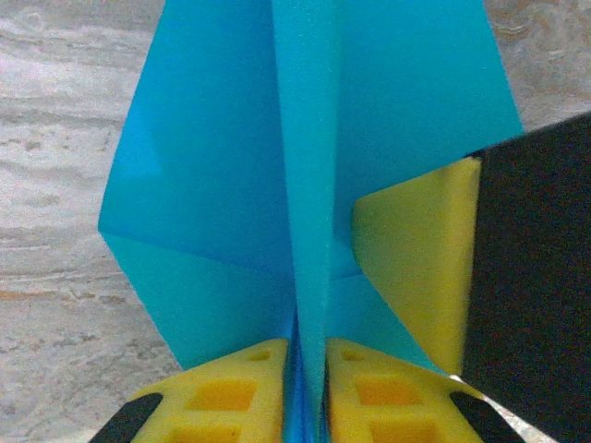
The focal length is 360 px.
how far point (351,197) from point (149,132)
(a) 7.5 centimetres
(b) 5.2 centimetres
=> (b) 5.2 centimetres
Is point (347,259) in front of point (391,211), as seen from the camera?
(a) No
(b) Yes
=> (a) No
Is point (112,342) more distant from the camera than 20 centimetres?
(a) Yes
(b) No
=> (b) No
What depth would a depth sensor at the camera report for point (149,132)?
(a) 8.4 centimetres
(b) 4.5 centimetres
=> (a) 8.4 centimetres
Is point (91,244) at less than 6.3 centimetres from the camera?
(a) Yes
(b) No
=> (b) No
